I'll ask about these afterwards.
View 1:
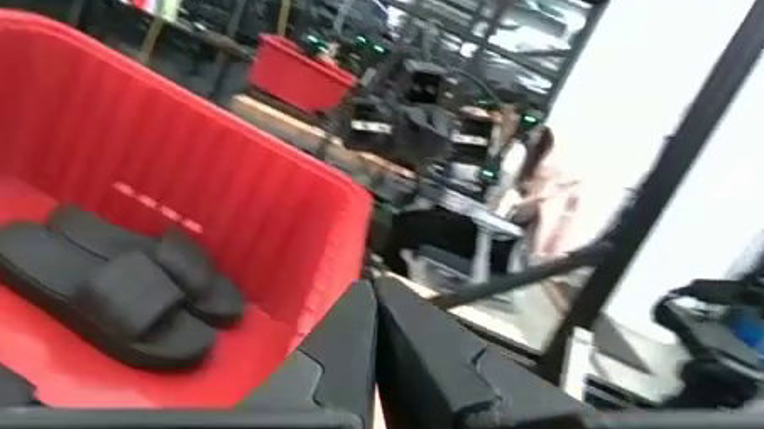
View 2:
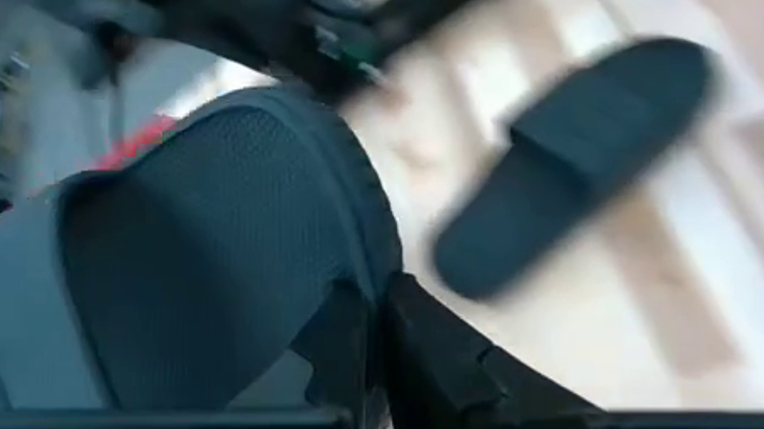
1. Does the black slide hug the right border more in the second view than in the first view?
yes
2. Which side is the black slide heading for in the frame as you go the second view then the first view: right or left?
left
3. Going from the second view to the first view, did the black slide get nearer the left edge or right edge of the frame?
left edge
